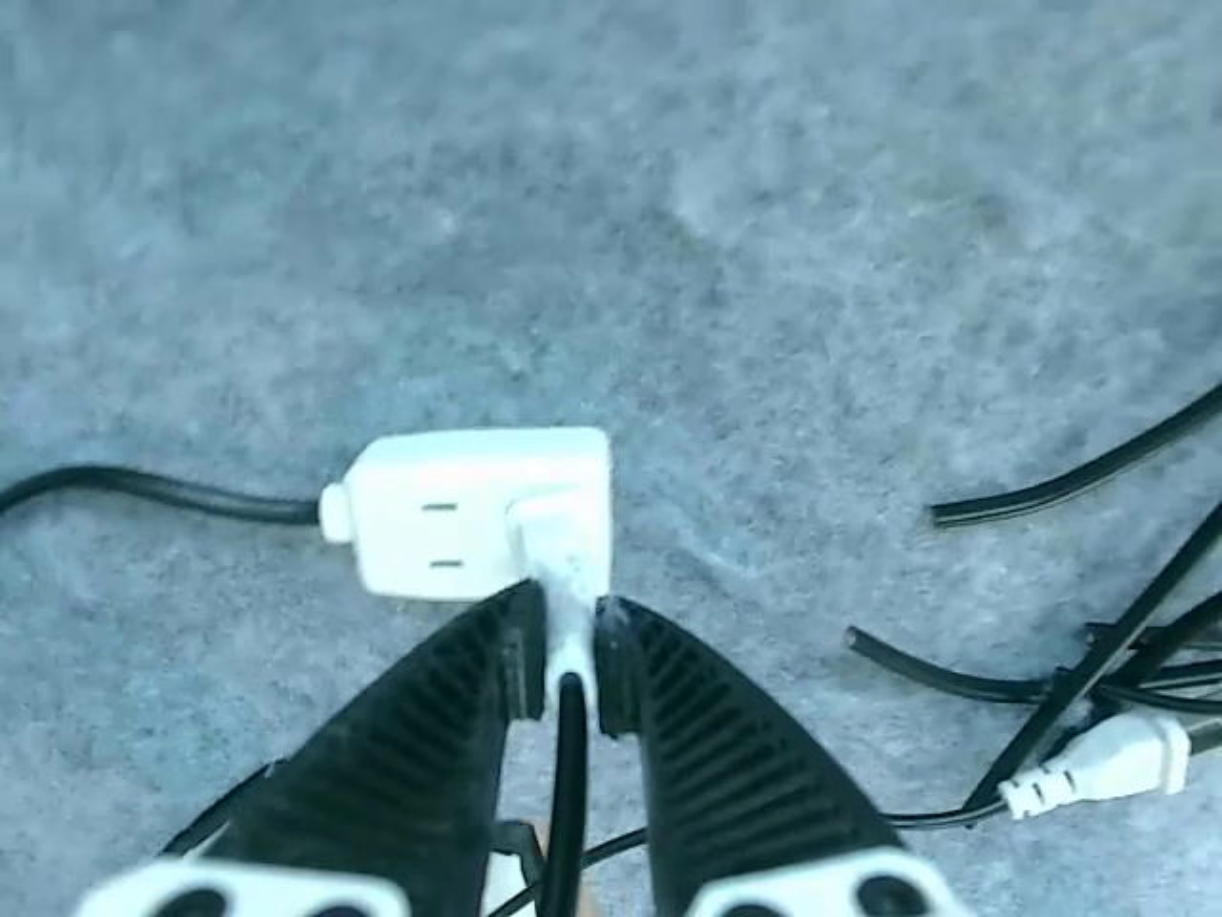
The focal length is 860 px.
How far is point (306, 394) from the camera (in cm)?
17.7
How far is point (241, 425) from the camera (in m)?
0.18
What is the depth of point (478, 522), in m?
0.17
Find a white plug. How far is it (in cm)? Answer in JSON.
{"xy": [1135, 753], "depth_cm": 18.4}
